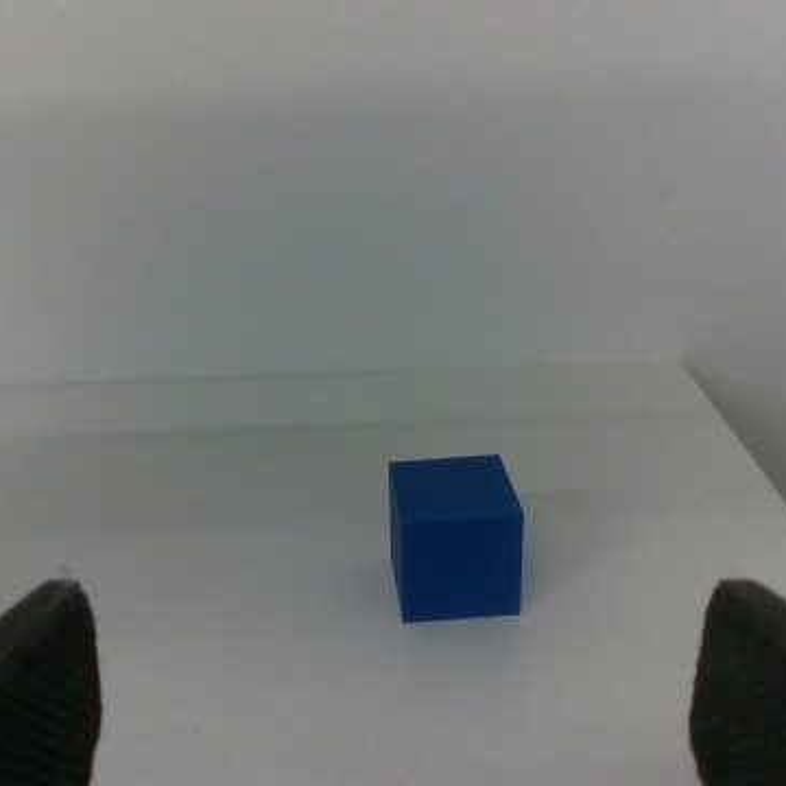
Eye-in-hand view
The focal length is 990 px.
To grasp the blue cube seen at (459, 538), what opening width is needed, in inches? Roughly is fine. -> Approximately 2 inches.
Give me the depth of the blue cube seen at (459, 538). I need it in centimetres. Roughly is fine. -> Looks like 40 centimetres.
